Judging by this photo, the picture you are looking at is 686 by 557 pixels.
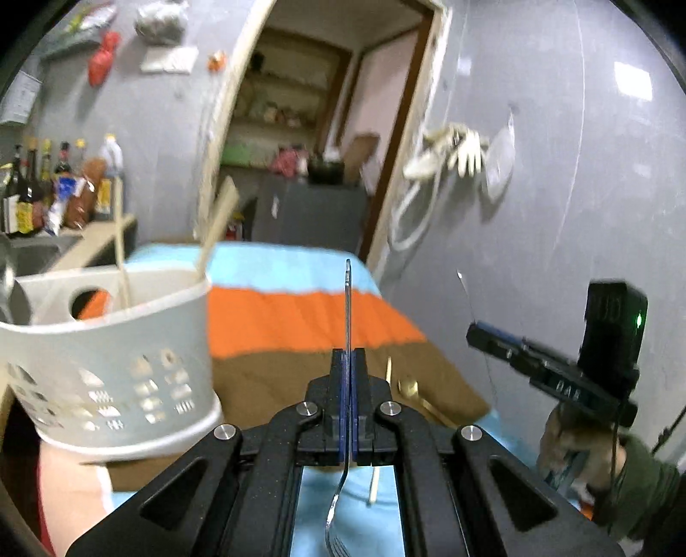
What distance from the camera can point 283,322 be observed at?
35.0cm

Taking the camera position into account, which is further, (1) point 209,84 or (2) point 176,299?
(1) point 209,84

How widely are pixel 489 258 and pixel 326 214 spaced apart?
33.00 inches

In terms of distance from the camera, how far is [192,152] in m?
0.623

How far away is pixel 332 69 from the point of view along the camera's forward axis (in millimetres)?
1657

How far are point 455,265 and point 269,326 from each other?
0.779m

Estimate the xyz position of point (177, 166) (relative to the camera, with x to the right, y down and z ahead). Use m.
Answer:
(-0.509, -0.373, 0.618)

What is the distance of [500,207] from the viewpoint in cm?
72.9

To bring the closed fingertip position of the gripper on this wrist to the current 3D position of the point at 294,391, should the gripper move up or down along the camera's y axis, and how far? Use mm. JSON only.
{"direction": "down", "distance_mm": 66}

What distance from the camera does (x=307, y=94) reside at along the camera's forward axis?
68.81 inches

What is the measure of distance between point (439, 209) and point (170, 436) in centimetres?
106.5

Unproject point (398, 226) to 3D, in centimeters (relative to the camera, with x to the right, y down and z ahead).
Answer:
(22.5, -26.5, 107.5)

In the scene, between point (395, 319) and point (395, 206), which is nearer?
point (395, 319)

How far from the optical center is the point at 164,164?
59.3 centimetres

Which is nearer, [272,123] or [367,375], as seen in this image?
[367,375]

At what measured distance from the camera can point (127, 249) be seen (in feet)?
2.091

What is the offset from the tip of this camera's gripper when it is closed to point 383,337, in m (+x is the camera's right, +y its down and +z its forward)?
(0.057, 0.035, 0.246)

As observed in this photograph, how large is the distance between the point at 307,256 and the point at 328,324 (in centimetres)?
22.0

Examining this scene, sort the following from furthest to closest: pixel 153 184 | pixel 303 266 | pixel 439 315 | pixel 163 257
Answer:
pixel 439 315 → pixel 153 184 → pixel 303 266 → pixel 163 257

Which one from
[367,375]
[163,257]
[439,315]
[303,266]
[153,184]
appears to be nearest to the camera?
[367,375]

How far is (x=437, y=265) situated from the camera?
0.988 m

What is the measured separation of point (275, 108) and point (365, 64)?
2.634 ft

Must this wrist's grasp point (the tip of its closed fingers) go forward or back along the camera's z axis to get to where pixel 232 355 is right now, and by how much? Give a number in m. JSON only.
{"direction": "forward", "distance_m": 0.135}

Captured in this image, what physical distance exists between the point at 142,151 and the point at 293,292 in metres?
0.677

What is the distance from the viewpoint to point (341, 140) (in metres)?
1.806

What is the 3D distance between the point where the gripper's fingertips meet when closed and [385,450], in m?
0.067

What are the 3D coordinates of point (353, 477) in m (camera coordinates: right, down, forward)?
(0.006, 0.142, 0.161)
